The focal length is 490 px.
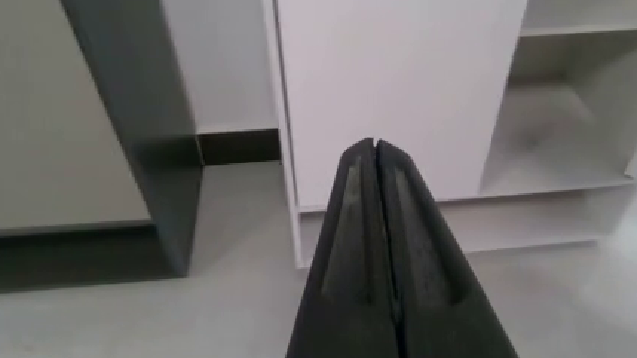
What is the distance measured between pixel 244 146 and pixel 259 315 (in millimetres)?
330

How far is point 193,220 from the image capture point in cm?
79.9

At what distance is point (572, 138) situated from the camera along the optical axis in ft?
2.31

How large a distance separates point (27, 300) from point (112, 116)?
1.188 feet

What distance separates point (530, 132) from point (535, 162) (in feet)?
0.21

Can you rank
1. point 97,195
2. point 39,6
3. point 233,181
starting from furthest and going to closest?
point 233,181 > point 97,195 > point 39,6

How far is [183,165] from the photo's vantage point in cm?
77.6

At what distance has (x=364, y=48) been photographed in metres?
0.49

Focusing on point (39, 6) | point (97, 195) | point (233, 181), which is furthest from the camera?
point (233, 181)

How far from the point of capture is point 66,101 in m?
0.51

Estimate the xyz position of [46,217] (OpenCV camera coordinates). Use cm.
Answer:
(-34.2, 4.9, 62.2)

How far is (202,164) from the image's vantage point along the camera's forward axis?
89.6cm

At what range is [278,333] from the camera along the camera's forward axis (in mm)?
667

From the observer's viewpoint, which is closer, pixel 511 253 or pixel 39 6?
pixel 39 6

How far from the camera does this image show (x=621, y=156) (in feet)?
2.15

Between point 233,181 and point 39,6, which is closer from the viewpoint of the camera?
point 39,6

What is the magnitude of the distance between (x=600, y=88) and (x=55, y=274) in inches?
33.39

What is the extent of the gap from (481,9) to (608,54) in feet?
1.11

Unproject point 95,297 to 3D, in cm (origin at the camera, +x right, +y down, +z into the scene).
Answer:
(-32.2, 17.2, 71.5)

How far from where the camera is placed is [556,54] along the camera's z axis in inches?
30.68

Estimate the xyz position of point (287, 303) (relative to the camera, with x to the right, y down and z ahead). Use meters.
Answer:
(-0.044, 0.179, 0.698)

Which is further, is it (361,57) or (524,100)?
(524,100)

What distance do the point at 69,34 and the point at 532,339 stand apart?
658 millimetres
